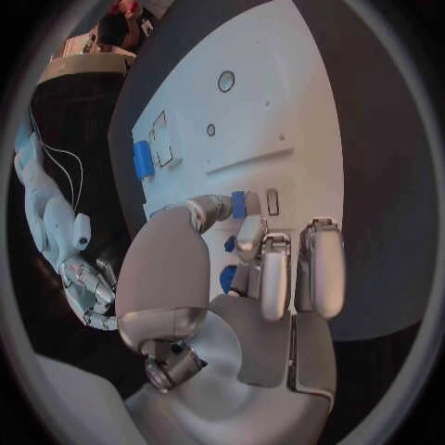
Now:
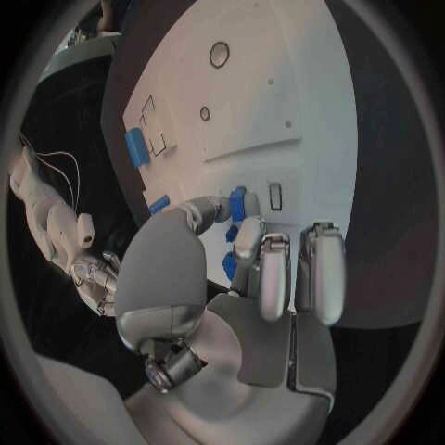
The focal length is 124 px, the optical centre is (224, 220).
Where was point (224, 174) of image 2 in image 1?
[226, 185]
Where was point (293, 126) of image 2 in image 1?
[286, 139]
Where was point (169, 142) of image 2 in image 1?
[176, 153]
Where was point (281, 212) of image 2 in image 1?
[278, 217]
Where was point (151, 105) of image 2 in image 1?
[163, 119]
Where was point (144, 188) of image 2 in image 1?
[144, 200]
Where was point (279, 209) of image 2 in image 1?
[276, 214]
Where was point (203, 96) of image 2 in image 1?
[210, 115]
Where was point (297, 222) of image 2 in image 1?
[293, 226]
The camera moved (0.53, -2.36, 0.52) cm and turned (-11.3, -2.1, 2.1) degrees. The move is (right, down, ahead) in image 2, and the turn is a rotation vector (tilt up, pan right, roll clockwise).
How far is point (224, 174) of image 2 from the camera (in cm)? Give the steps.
Match in image 1: (226, 185)
Lens distortion: too large to triangulate
Estimated depth ~ 13.9 cm
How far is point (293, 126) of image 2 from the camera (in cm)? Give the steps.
Match in image 1: (286, 139)
Lens distortion: too large to triangulate
Estimated depth ~ 8.1 cm
